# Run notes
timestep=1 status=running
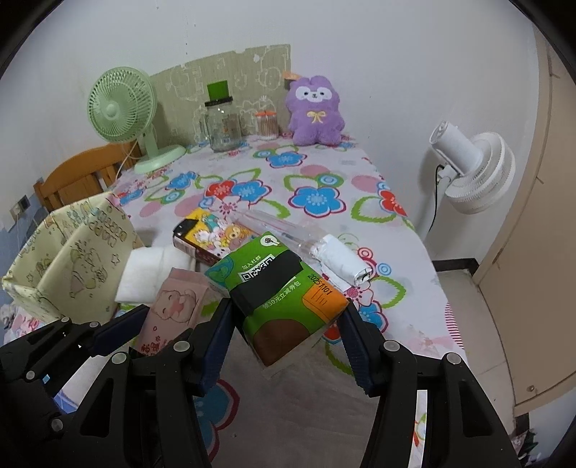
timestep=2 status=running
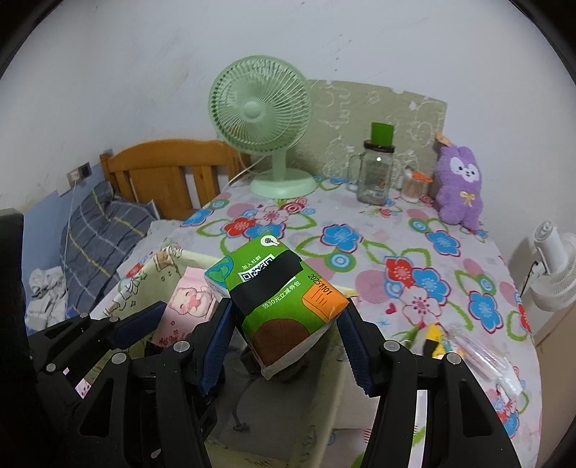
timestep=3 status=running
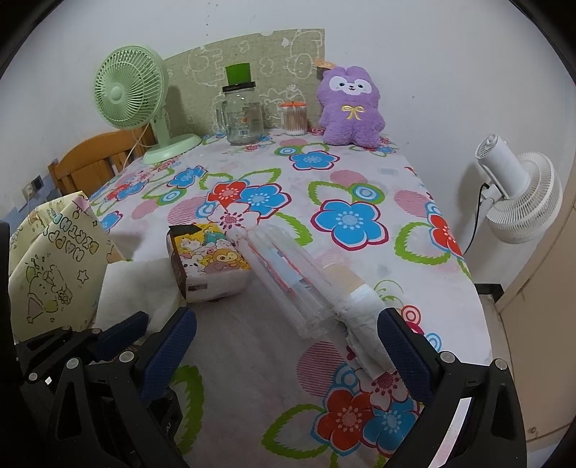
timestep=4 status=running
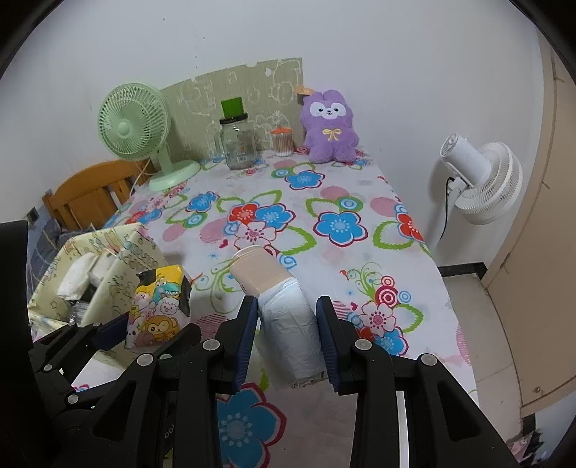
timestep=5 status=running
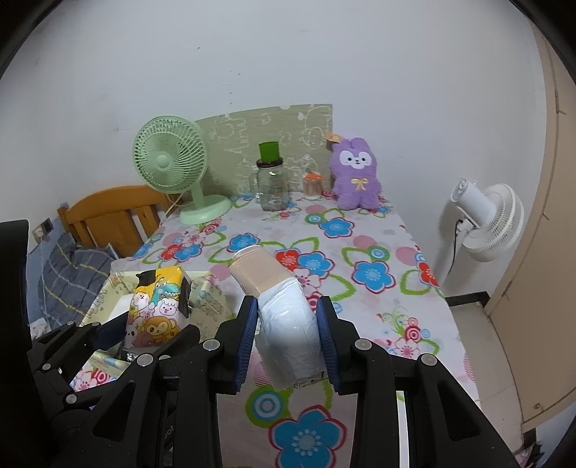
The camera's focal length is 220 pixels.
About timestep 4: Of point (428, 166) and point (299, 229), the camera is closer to point (299, 229).
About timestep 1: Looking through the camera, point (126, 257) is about 21cm away.
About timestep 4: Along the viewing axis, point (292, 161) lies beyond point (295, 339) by 43cm.
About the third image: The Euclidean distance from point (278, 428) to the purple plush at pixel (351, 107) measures 48cm.
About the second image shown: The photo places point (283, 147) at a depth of 42cm.
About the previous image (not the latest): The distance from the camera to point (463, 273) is 101cm.
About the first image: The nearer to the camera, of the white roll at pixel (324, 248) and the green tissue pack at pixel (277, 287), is the green tissue pack.
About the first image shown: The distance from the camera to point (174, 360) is 7cm.
